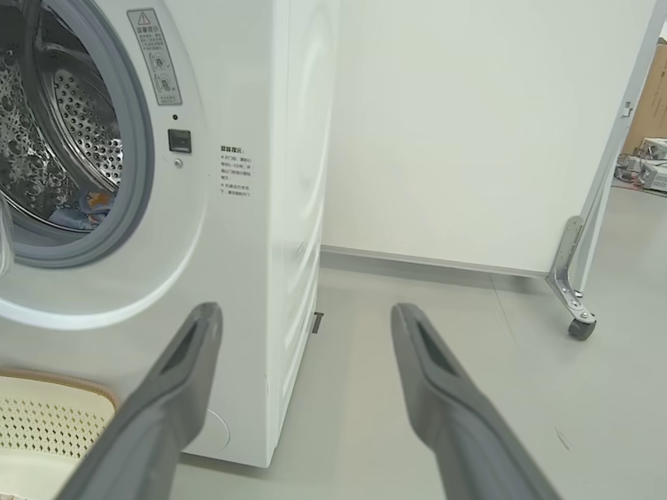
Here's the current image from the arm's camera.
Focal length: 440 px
distant one of the surface at (396, 147), the surface at (39, 380): The surface at (396, 147)
more distant: the surface at (544, 401) or the surface at (559, 137): The surface at (559, 137)
more remote of the surface at (421, 380) and the surface at (89, 81): The surface at (89, 81)
